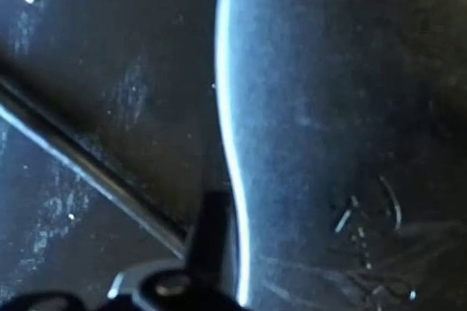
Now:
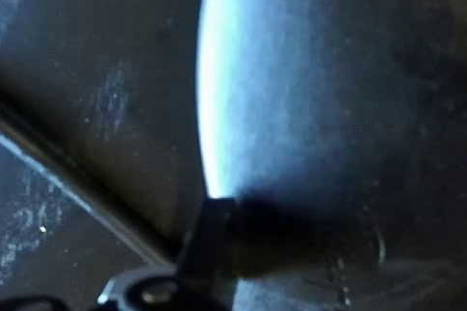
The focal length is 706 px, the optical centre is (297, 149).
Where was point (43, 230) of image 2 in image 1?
[72, 217]
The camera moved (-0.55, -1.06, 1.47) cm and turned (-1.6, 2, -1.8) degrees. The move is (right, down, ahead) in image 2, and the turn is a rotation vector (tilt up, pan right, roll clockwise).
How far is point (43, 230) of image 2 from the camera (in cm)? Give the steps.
In image 1: (72, 217)
Lens distortion: small
With the camera's turn undone = (72, 217) rotated by (1.6, -2, 1.8) degrees = (43, 190)
Shift in y = 190 - 230 = -40 px
Pixels from centre = 190 - 149 = 41 px
Depth = (focal length · move down - pixels from centre · move ahead) / shift = (706 · (-1.06) - 41 · 1.47) / (-40) = (-748.36 - 60.27) / (-40) = -808.63 / (-40) = 20.2 cm
